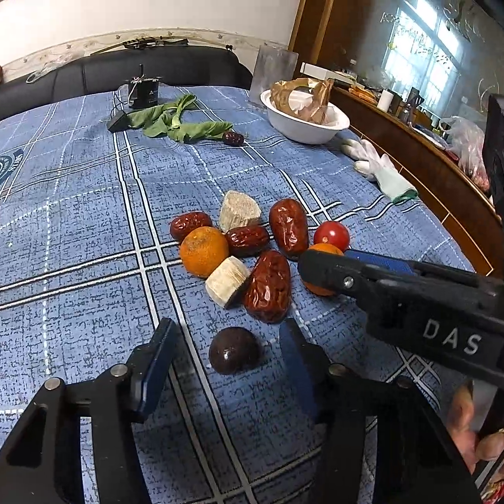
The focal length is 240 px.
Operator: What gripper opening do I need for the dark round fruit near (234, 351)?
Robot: 25 mm.
